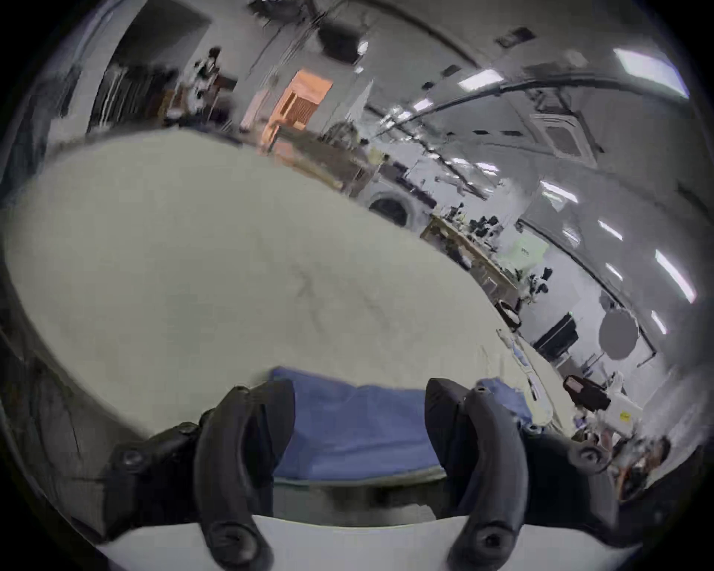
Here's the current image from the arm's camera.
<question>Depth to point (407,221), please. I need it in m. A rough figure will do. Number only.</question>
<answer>1.7</answer>
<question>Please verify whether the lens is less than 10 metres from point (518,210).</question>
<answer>Yep.</answer>
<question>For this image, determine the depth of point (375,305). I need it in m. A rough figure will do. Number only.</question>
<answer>0.4</answer>
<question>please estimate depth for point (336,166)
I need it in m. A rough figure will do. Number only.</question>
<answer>1.5</answer>
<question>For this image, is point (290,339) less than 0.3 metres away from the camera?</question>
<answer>Yep.</answer>
